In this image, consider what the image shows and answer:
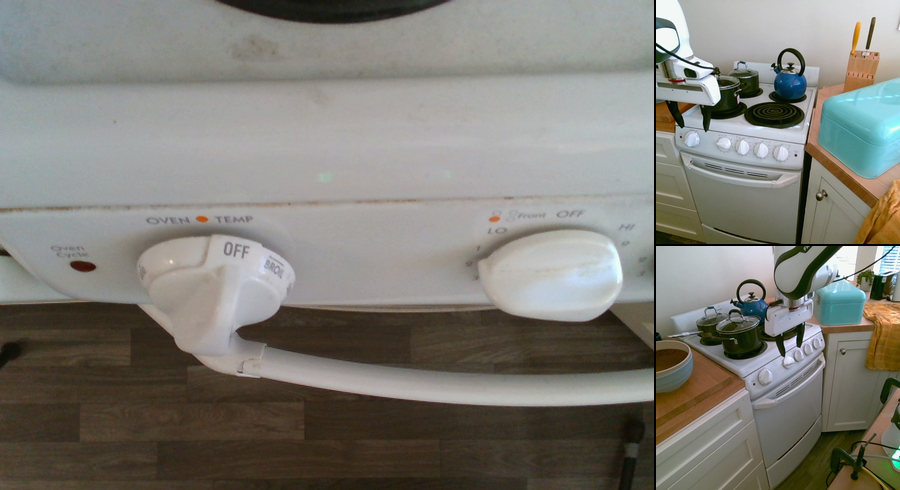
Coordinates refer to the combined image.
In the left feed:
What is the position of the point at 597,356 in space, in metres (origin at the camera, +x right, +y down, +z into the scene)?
(0.510, 0.206, 1.177)

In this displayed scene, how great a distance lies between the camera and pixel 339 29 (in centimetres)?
20.1

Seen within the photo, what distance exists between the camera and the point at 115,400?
116.2 cm

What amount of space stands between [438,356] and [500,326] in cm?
13.0

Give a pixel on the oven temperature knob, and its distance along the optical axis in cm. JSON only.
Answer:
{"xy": [216, 280], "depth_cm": 21.4}

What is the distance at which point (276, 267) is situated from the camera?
22.6cm

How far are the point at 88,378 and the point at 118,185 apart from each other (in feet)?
3.523

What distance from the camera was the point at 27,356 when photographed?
1173 millimetres

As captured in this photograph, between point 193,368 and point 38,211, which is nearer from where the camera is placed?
point 38,211

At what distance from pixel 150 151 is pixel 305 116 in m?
0.048

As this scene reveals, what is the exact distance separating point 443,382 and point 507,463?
95.2 cm

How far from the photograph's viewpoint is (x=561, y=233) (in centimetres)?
22.4

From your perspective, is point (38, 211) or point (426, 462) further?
point (426, 462)

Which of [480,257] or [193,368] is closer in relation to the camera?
[480,257]

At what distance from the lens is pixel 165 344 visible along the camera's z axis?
1.169 m

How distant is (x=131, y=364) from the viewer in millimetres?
1167

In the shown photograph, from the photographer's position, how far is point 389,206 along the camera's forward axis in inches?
8.36

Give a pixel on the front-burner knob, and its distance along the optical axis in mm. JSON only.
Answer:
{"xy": [552, 273], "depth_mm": 227}

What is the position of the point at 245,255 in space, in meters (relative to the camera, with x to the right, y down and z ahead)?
(-0.028, 0.003, 0.217)
